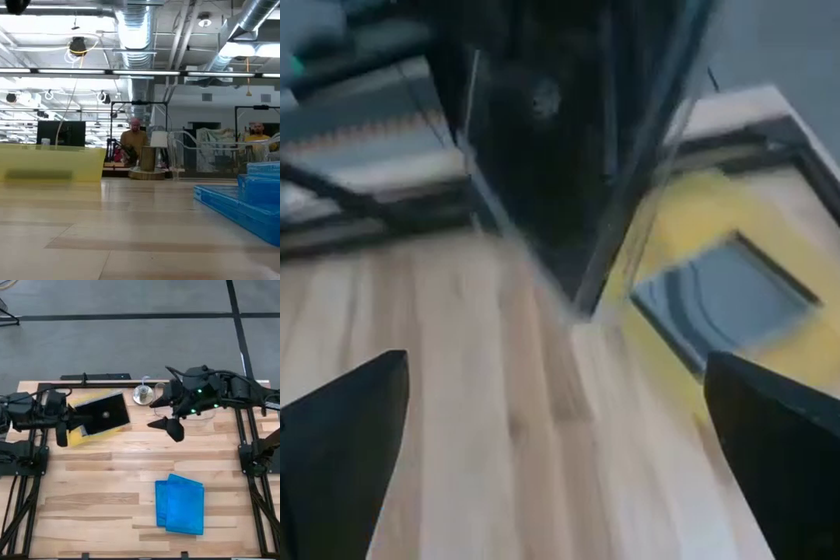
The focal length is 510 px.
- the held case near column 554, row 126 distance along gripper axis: 4.4 inches.
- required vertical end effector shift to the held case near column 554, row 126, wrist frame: 1.7 inches up.
